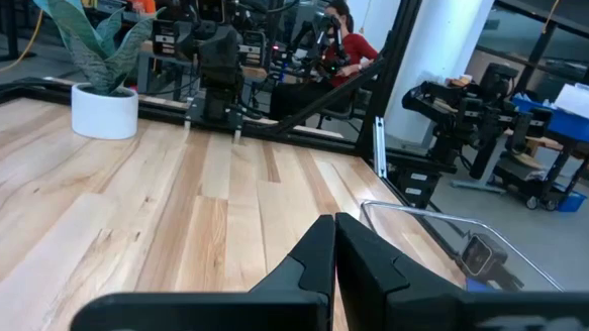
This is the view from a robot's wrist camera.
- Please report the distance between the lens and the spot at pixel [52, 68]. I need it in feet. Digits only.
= 11
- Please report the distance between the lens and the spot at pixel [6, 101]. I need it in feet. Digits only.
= 2
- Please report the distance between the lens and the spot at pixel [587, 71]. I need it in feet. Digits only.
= 12
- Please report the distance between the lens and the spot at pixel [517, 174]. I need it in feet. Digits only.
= 10
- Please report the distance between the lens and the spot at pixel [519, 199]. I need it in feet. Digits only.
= 11
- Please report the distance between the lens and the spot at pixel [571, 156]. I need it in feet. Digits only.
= 10
